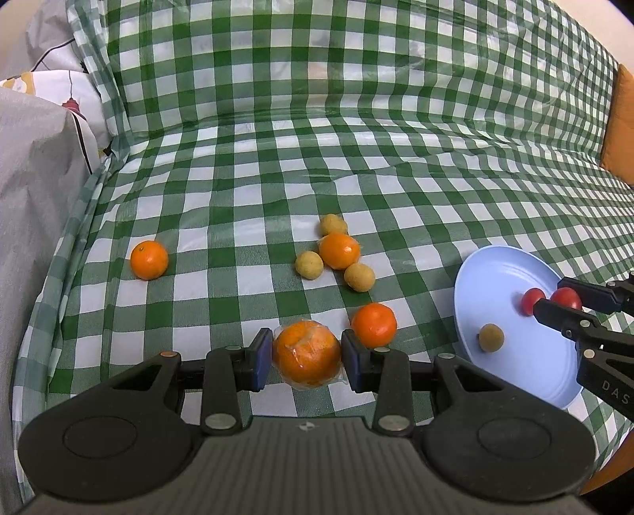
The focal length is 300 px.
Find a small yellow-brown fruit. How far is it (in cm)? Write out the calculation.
Pixel: (359, 276)
Endpoints: (349, 266), (371, 287)
Size in pixels = sqrt((371 - 349)^2 + (287 - 266)^2) = 30 px
Physical size ≈ 2.9 cm
Depth = focal length * physical size / size in pixels = 300 * 2.9 / 30 = 29.0 cm
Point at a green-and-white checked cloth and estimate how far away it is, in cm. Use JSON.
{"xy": [450, 126], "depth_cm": 50.4}
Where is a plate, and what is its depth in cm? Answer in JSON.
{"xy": [535, 358], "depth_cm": 23.2}
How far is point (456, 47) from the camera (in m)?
0.405
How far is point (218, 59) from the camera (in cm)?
36.7
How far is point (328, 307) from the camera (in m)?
0.270
